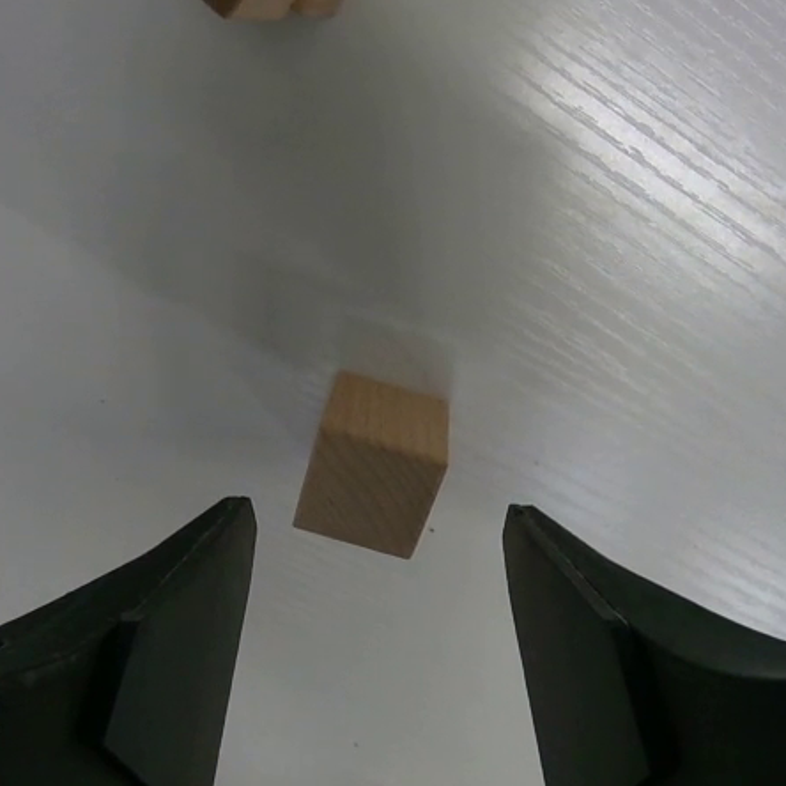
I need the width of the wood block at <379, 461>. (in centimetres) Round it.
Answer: about 3 centimetres
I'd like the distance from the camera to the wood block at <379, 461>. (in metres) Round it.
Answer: about 0.15 metres
